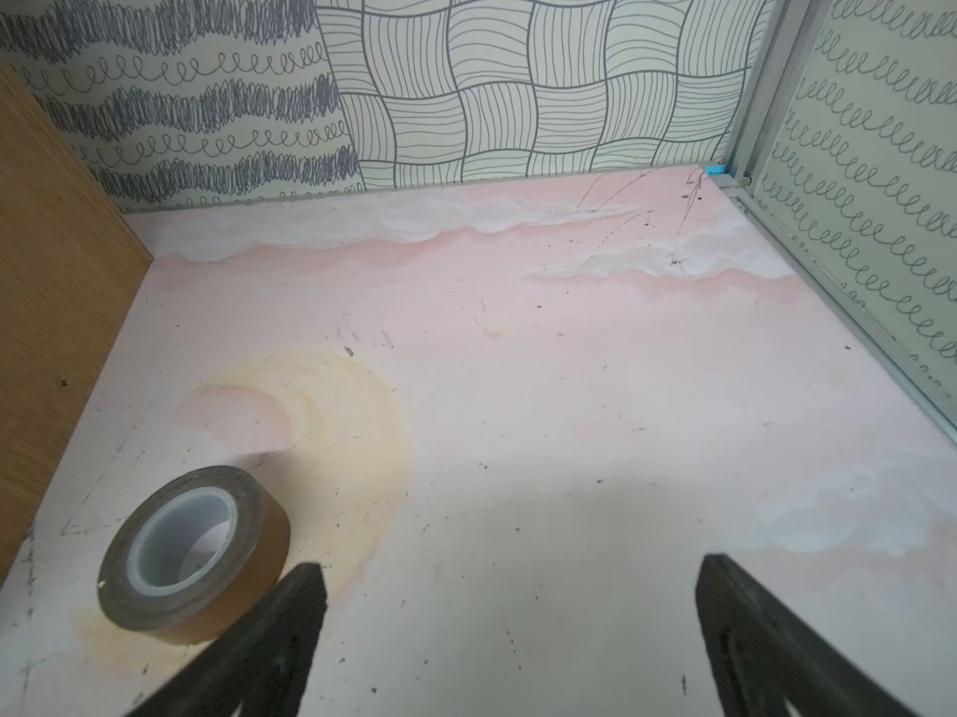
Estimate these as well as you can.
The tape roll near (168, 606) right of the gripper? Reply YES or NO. NO
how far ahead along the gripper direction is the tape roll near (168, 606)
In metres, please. 0.024
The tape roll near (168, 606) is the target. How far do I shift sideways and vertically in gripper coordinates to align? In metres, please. left 0.119, down 0.049
